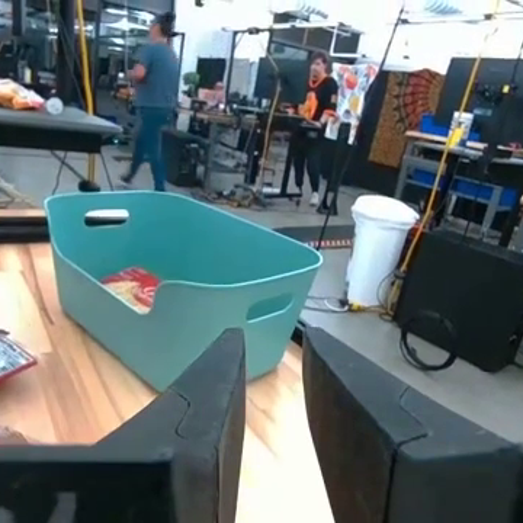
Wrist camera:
Tell me how far the end effector's fingertips are from the teal basket at pixel 234,270. Answer in cm.
Answer:
44.8
